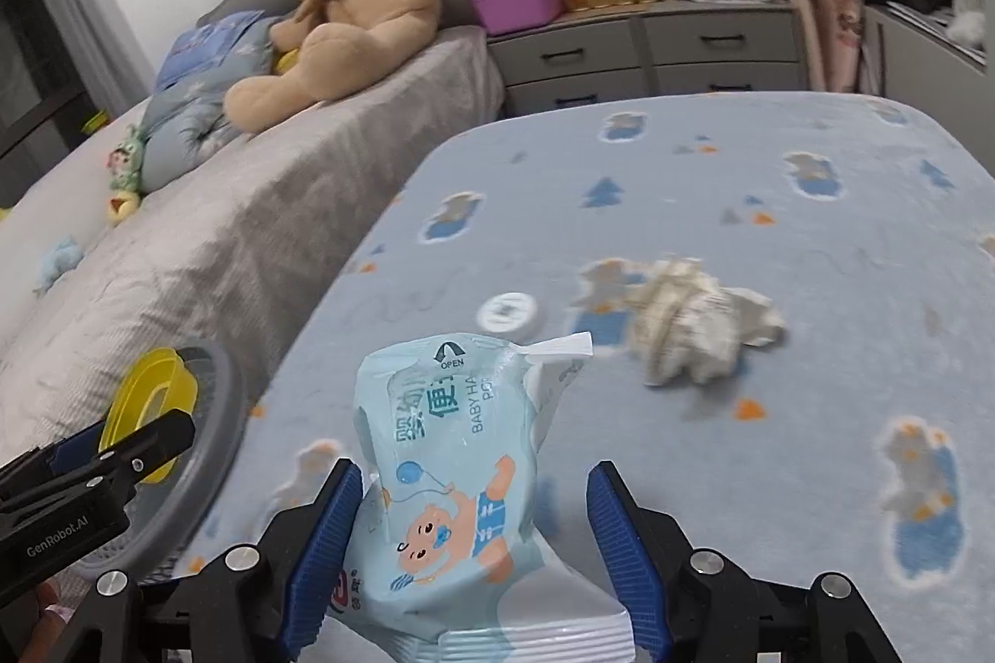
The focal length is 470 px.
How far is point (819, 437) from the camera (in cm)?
18.1
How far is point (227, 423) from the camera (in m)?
0.317
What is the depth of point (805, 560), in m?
0.148
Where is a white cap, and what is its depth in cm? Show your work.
Position in the image: (510, 317)
Endpoints: (480, 306), (542, 324)
Size in pixels = √((542 - 480)² + (324 - 306)²) = 65 px
True size ≈ 4.3 cm
Depth = focal length · true size / size in pixels = 470 · 4.3 / 65 = 31.1 cm
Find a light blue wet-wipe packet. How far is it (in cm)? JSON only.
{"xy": [451, 578], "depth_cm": 8.3}
